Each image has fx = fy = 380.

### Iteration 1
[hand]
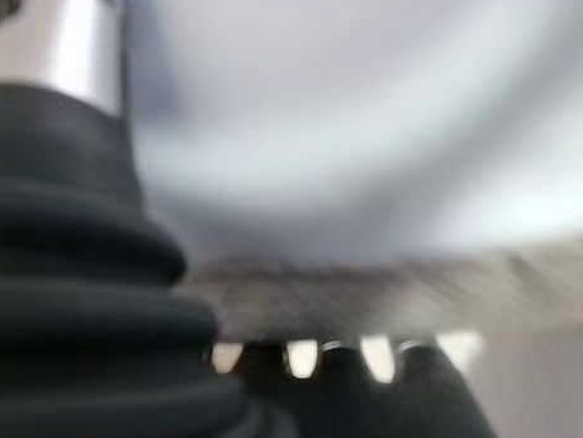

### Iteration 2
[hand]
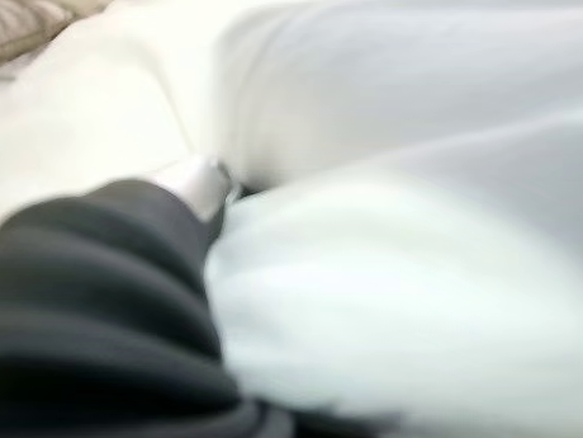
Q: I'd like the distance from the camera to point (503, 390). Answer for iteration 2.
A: Approximately 5.4 centimeters
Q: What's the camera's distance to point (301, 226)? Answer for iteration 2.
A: Approximately 7.0 centimeters
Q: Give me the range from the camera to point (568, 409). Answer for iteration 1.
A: Approximately 24.9 centimeters
